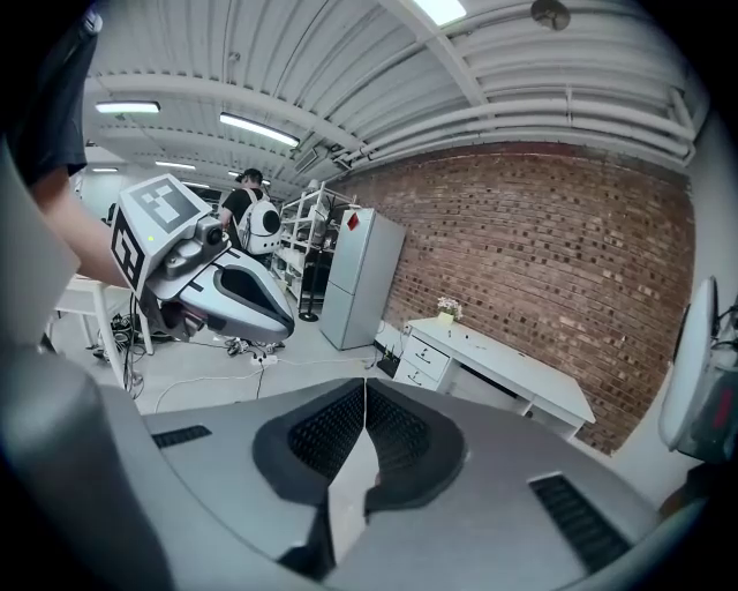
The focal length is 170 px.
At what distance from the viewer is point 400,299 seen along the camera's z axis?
2057mm

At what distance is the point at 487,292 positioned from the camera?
4.354 feet

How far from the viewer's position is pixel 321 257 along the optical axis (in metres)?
2.455

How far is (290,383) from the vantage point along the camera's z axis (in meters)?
1.254

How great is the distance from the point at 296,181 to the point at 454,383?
627.6 cm

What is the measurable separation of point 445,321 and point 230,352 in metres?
1.889

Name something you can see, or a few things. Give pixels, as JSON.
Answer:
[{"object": "ribbed ceiling", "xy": [379, 82]}]

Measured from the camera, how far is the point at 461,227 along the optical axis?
4.965 ft

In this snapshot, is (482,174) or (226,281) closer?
(226,281)

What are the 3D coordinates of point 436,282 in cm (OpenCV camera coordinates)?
(70.9, -12.4, 171.7)

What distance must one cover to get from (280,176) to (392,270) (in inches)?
200.92

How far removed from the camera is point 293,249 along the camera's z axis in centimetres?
324.8

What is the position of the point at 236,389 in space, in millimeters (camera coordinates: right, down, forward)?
(-941, 688, 993)

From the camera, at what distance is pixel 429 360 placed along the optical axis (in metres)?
1.068

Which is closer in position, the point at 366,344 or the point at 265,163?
the point at 366,344

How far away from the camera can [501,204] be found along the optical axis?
3.995 ft

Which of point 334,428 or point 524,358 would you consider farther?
point 524,358

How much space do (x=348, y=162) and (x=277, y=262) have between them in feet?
10.094
